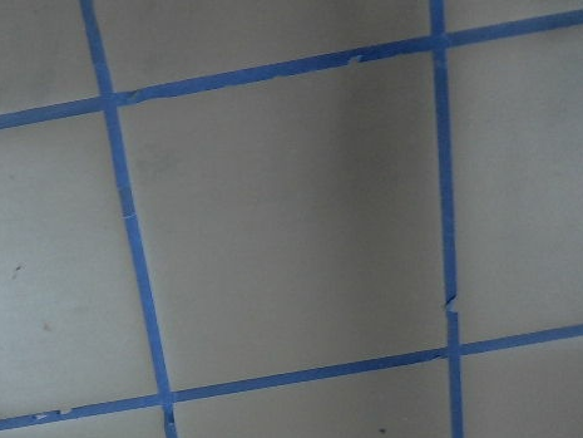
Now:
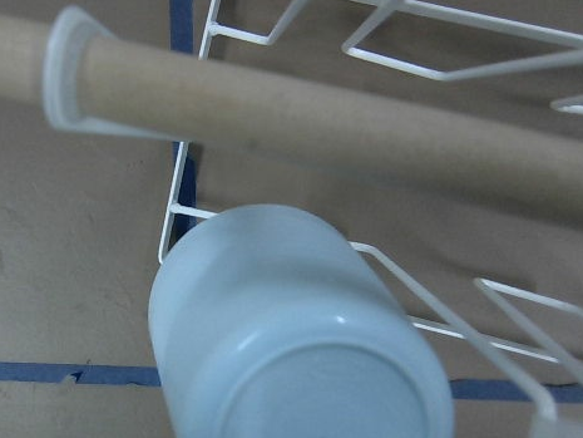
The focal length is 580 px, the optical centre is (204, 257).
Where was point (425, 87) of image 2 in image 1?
out of view
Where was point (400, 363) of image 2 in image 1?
out of view
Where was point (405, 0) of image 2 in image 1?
out of view
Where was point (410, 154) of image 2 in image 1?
out of view
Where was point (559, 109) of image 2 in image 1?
out of view
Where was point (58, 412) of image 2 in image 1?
[345, 89]
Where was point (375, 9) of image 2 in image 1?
out of view
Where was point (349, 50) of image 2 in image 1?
out of view
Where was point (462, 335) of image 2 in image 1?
out of view
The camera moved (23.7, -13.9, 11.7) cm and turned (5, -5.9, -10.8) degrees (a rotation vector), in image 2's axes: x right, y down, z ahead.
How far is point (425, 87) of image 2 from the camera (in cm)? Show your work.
Match in image 1: out of view, so can't triangulate
Estimated depth ≈ 24.8 cm
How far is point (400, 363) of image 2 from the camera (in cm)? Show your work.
Match in image 1: out of view, so can't triangulate
Estimated depth ≈ 11.3 cm
